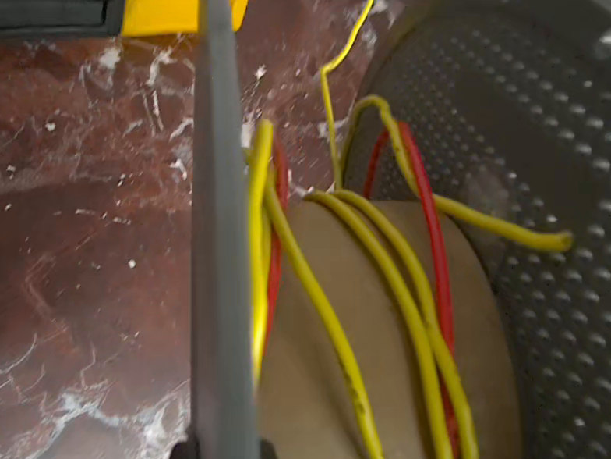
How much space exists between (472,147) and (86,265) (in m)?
0.307

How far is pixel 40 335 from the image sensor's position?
34.0cm

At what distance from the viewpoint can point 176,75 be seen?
44.4 centimetres

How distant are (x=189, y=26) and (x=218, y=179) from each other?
397mm

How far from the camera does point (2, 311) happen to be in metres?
0.327

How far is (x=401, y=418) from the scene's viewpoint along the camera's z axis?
126 millimetres

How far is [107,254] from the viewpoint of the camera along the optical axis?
1.247 feet

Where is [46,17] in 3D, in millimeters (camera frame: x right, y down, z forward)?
(-184, -140, 335)

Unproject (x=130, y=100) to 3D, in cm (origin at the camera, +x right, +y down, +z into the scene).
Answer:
(-14.6, -10.0, 41.0)

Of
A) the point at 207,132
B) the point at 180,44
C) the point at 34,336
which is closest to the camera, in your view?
the point at 207,132

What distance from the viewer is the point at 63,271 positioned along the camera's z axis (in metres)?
0.356

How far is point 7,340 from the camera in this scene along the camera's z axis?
0.327 m

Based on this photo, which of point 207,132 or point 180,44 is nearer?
point 207,132

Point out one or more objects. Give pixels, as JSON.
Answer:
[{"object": "red wire", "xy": [442, 290]}]

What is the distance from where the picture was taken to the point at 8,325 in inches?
12.90

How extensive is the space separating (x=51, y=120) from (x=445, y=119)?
1.029 feet

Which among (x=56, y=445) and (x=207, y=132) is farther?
(x=56, y=445)

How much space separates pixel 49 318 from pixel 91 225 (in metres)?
0.069
